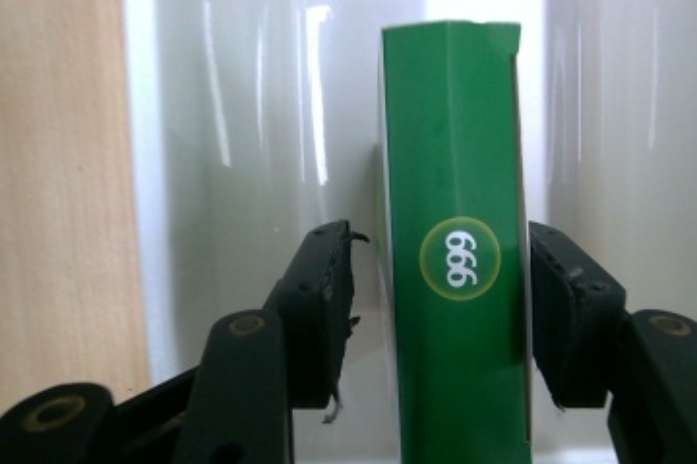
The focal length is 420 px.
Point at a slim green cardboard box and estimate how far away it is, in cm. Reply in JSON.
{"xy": [448, 60], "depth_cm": 7.9}
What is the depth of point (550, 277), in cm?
8.3
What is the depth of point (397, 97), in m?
0.081
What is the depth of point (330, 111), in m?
0.222
